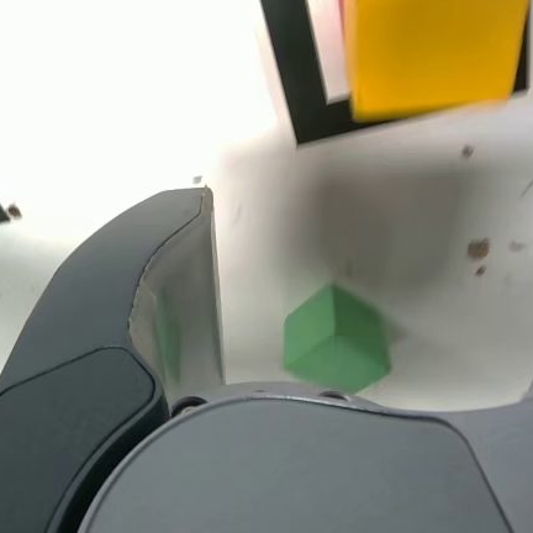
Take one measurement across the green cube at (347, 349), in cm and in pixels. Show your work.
Real size ~ 6.3 cm
Endpoints: (289, 315), (388, 373)
Apparent size = sqrt((388 - 289)**2 + (373 - 315)**2) = 115 px
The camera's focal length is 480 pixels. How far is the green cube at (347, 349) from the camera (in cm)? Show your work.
Depth = focal length * real size / apparent size = 480 * 6.3 / 115 = 26.3 cm
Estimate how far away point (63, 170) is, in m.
0.256
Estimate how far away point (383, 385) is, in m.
0.308
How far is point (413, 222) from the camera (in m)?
0.241
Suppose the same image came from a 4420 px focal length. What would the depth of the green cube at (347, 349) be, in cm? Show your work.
Depth = focal length * real size / apparent size = 4420 * 6.3 / 115 = 242.1 cm
